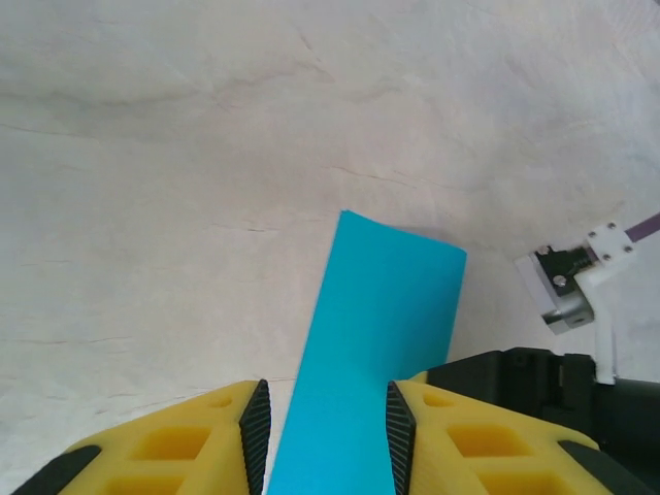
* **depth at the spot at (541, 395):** 174 millimetres
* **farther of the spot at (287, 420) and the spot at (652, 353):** The spot at (652, 353)
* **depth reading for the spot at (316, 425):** 226 millimetres
